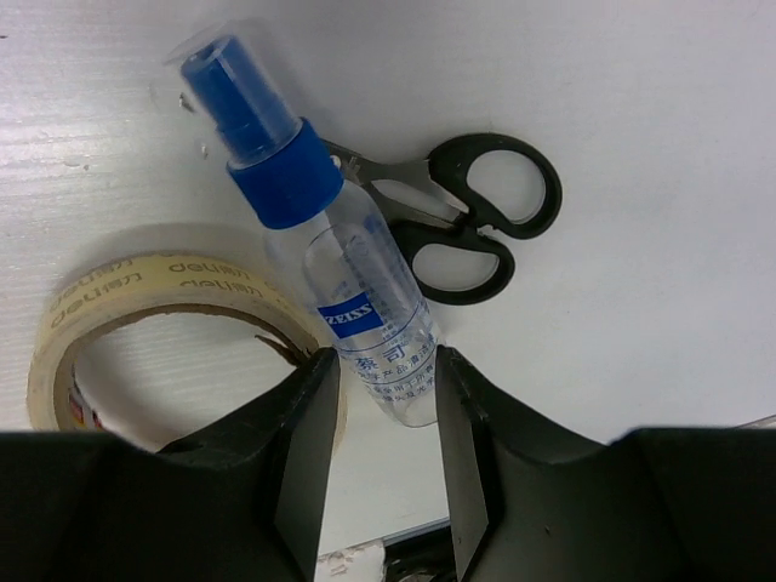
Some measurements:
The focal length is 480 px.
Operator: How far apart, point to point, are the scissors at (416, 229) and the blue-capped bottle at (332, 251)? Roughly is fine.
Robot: 37 millimeters
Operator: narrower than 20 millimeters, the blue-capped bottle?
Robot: No
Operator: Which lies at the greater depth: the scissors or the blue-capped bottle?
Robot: The scissors
